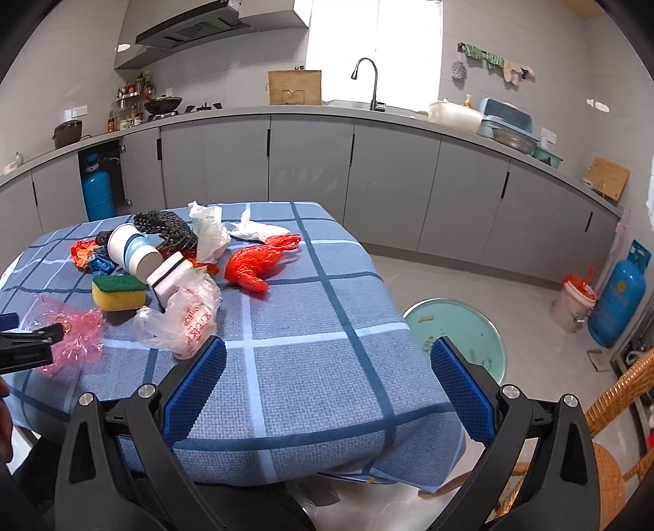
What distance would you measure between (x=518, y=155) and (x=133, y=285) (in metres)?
1.520

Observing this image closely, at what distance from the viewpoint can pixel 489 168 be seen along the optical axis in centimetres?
101.7

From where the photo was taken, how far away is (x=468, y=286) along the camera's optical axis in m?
1.242

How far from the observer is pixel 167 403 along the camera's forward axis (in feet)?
0.195

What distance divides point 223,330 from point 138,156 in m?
1.826

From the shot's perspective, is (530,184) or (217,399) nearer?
(217,399)

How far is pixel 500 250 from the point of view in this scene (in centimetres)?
122.8

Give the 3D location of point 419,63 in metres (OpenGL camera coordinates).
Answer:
(0.625, 1.405, -1.215)

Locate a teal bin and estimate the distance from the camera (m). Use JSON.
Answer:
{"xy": [462, 331], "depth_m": 0.464}

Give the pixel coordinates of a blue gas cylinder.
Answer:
[617,294]

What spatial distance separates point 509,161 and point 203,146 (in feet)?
5.530

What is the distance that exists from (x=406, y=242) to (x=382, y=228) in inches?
6.28

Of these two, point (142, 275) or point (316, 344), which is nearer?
point (316, 344)

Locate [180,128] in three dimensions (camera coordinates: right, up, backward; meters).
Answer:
(-0.896, 0.850, -1.169)

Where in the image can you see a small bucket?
[572, 302]

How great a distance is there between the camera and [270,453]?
149 mm

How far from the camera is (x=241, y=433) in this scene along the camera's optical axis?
0.504 feet

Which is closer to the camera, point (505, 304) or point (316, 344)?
point (316, 344)

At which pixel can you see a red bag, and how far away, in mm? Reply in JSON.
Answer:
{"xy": [258, 262], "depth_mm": 311}

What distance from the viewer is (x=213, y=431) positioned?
0.488 ft

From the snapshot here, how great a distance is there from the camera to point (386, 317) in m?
0.280

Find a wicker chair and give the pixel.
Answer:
[609, 477]
